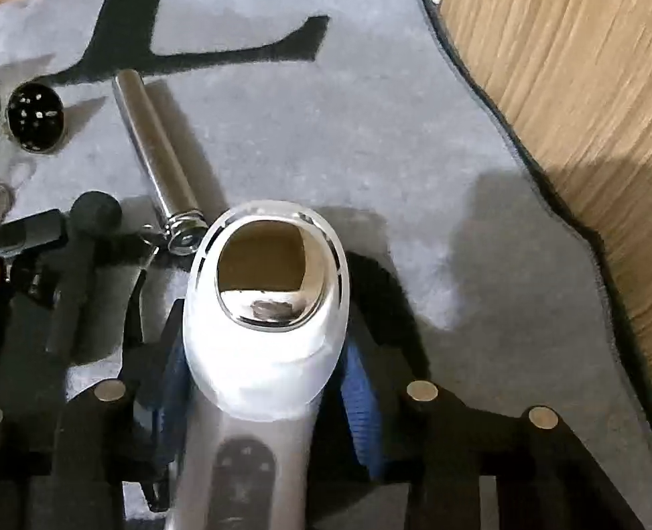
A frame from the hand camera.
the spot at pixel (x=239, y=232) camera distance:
9.4 centimeters
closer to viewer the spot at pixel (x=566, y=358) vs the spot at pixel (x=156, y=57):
the spot at pixel (x=566, y=358)
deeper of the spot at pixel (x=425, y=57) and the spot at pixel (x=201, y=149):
the spot at pixel (x=425, y=57)
